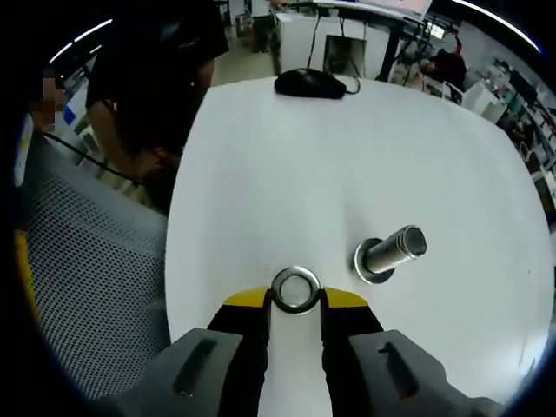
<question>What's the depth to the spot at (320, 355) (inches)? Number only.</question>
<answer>4.2</answer>
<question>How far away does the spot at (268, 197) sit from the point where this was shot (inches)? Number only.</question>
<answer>6.7</answer>
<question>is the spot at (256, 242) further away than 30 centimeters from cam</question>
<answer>no</answer>
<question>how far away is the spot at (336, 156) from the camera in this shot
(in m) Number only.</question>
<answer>0.190</answer>
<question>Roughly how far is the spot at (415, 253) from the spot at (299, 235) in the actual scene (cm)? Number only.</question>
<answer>9.4</answer>
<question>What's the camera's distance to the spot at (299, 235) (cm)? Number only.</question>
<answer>15.3</answer>
